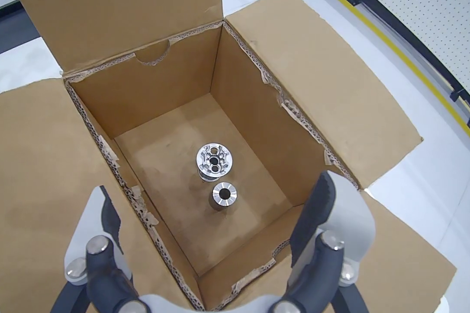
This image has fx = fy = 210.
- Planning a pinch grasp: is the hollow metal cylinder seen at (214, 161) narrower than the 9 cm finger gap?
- Yes.
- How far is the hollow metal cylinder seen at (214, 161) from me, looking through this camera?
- 33.3 cm.
